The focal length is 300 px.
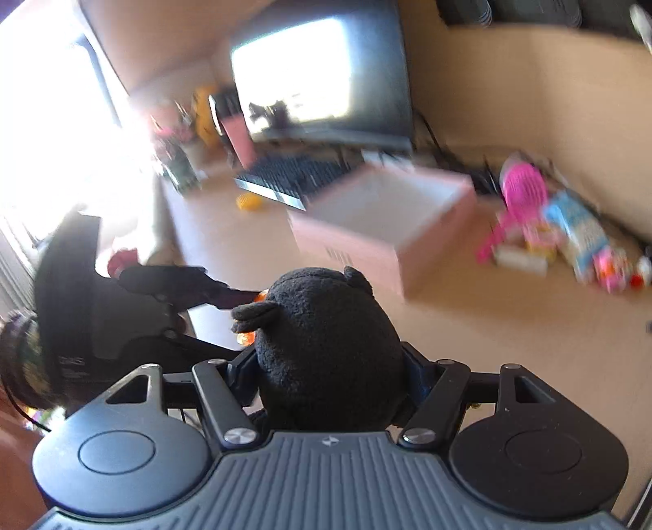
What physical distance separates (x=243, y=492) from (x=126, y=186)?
293.8 cm

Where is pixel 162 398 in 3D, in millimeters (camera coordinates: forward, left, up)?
(67, 45, -32)

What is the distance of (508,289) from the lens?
1.044 feet

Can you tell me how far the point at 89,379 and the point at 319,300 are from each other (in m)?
0.14

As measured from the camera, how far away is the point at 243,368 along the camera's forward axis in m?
0.10

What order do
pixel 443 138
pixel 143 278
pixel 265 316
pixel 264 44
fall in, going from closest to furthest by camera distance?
pixel 265 316 → pixel 143 278 → pixel 443 138 → pixel 264 44

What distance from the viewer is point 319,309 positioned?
0.10 meters

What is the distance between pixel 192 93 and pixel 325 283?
1.88 metres

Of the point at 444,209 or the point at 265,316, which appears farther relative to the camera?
the point at 444,209

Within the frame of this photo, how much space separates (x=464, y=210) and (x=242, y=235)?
417 millimetres

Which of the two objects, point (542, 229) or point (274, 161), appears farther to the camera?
point (274, 161)

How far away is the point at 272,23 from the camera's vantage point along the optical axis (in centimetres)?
54.8

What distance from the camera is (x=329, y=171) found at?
60.9cm

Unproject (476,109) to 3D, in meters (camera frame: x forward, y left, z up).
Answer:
(0.440, -0.262, 0.304)

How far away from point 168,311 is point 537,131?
1.797 ft

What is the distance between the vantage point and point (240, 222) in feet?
2.10

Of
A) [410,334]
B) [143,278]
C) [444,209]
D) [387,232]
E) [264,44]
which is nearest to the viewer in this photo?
[143,278]

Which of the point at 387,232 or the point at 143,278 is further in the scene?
the point at 387,232

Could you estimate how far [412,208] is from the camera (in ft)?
1.62

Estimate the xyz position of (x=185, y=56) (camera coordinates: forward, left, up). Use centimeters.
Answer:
(113.0, 75.6, 114.9)

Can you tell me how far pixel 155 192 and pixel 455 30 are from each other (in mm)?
1124

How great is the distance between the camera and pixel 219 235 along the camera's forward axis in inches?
24.49

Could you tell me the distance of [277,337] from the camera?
0.10 meters
